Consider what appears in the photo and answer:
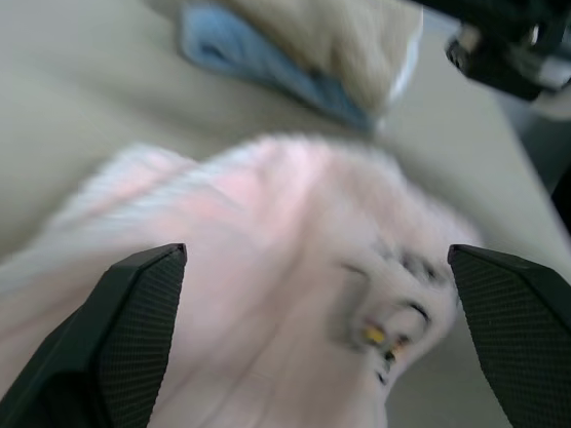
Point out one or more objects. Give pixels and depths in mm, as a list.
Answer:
- beige towel [316, 16]: 272 mm

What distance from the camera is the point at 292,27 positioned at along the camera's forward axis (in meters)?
0.273

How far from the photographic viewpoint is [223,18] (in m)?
0.276

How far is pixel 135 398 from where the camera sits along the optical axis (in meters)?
0.071

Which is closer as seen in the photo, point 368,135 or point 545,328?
point 545,328

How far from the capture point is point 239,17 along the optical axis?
27.9cm

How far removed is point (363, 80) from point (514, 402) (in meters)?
0.232

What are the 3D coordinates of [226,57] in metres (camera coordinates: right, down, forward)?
(-0.042, -0.111, 0.288)

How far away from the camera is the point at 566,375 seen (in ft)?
0.211

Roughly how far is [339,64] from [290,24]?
0.140 feet

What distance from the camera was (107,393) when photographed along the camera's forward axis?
2.41 inches

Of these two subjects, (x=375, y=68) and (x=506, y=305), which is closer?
(x=506, y=305)

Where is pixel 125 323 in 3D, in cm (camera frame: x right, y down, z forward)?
(-2.7, 1.9, 6.7)

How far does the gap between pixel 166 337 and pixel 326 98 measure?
9.56 inches

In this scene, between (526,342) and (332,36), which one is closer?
(526,342)

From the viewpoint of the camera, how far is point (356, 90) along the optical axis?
10.94 inches

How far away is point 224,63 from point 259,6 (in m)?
0.044

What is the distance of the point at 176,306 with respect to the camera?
9.7 cm
